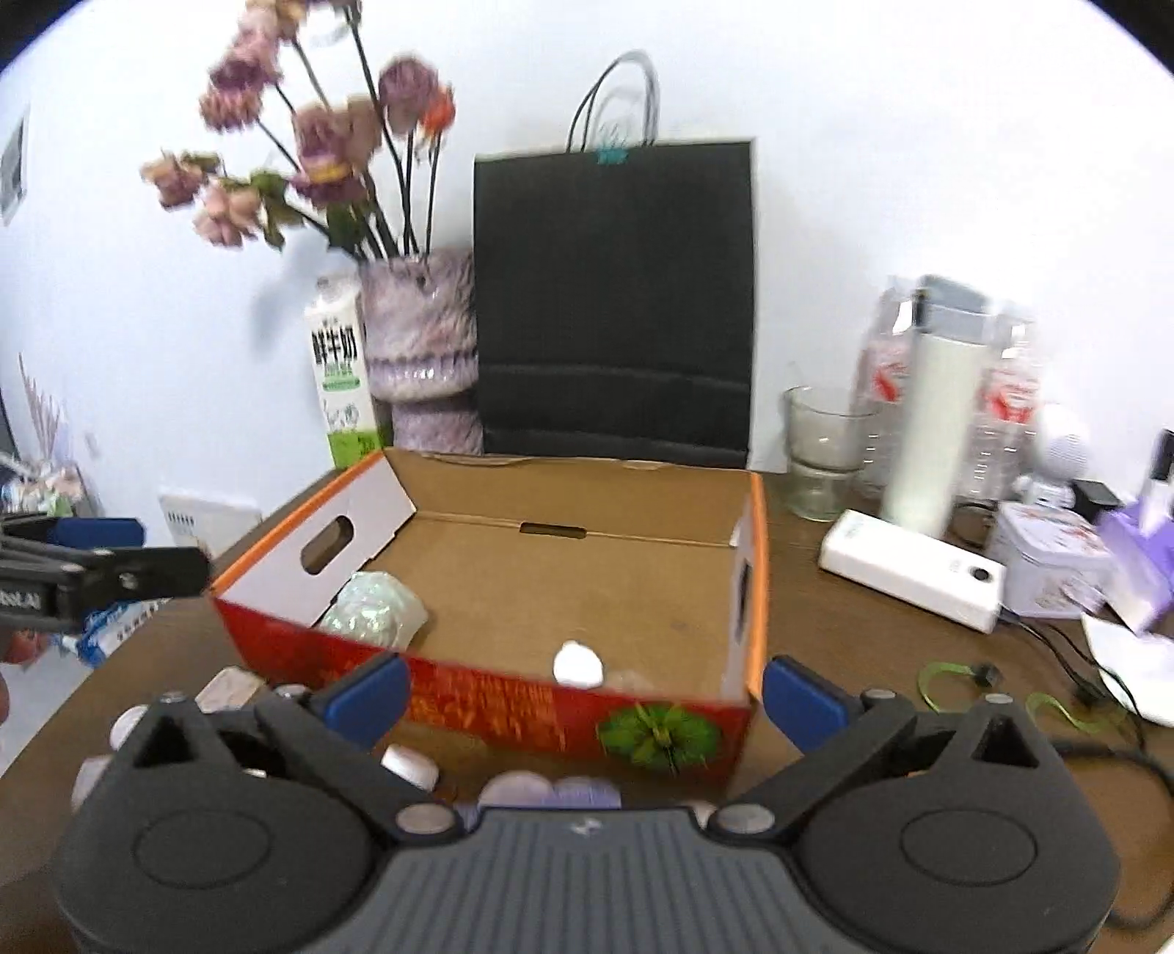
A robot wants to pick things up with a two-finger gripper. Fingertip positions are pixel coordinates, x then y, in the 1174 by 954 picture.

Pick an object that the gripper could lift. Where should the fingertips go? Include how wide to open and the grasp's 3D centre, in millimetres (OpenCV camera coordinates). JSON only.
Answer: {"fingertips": [[976, 701], [993, 658]], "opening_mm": 49, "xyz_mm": [264, 99, 281]}

